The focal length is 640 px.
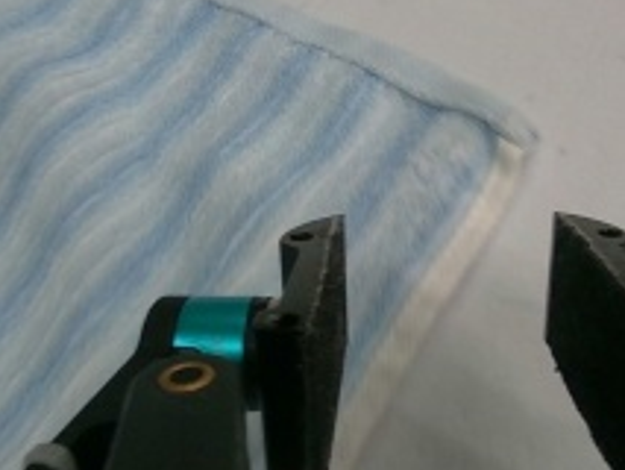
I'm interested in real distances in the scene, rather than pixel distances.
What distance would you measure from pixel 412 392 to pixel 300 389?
0.194ft

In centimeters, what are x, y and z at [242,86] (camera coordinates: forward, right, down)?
(17.3, -1.8, -3.9)

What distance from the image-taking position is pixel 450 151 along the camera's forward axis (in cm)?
15.4

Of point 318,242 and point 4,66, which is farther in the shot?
point 4,66

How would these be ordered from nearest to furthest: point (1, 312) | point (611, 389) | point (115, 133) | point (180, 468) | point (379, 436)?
point (180, 468), point (611, 389), point (379, 436), point (1, 312), point (115, 133)

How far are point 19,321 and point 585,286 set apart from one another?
0.116 meters

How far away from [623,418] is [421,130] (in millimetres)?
99

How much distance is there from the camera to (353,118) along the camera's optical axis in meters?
0.163

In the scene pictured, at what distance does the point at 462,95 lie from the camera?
0.163 m

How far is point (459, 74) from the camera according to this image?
6.58 inches

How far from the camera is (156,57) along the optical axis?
0.183 m

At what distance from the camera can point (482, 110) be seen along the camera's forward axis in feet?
0.524

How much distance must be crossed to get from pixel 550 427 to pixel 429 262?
4.2 centimetres

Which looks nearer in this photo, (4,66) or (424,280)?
(424,280)

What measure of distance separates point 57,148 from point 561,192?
125 millimetres

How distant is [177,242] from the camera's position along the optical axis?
0.149m

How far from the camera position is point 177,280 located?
14.4cm

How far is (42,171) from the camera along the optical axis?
165 mm

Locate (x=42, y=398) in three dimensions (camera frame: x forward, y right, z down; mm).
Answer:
(133, -53, 33)

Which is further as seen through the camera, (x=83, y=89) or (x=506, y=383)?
(x=83, y=89)

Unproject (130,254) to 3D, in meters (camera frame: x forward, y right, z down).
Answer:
(0.149, -0.040, 0.004)

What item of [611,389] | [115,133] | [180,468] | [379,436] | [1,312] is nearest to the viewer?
[180,468]

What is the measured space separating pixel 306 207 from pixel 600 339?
0.083m
